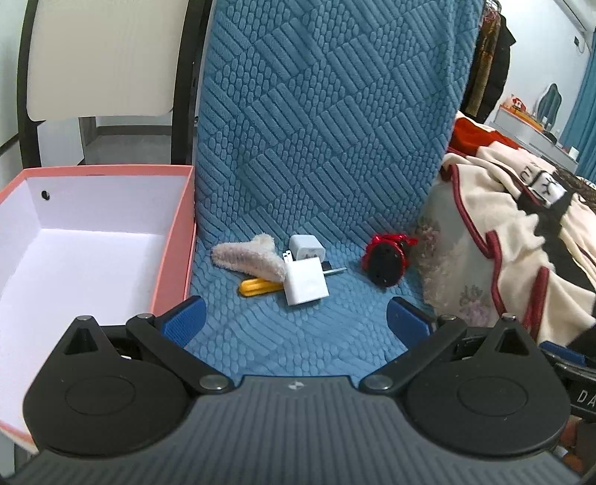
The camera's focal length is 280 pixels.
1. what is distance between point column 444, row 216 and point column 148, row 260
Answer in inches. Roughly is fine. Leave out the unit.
18
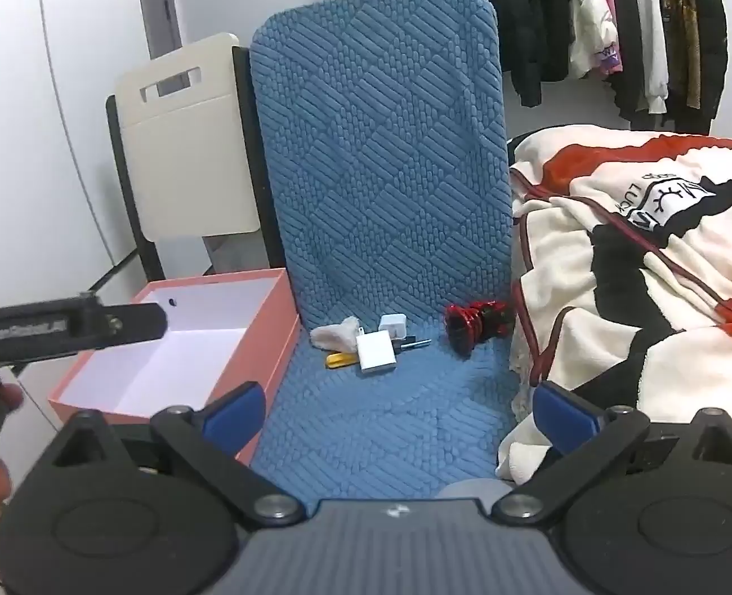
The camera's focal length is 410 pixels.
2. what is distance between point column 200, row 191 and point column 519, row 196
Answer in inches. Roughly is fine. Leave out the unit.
22
